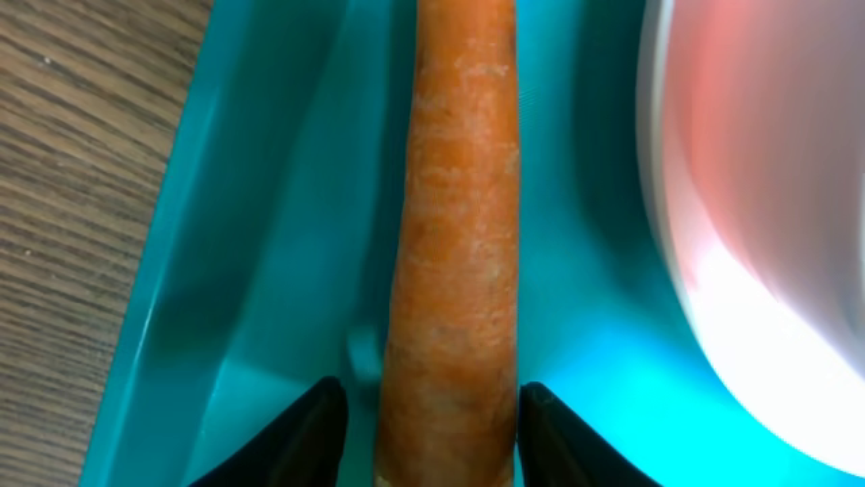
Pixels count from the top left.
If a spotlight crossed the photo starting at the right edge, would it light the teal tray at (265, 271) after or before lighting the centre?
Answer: after
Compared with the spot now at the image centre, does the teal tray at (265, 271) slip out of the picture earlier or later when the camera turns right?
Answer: earlier
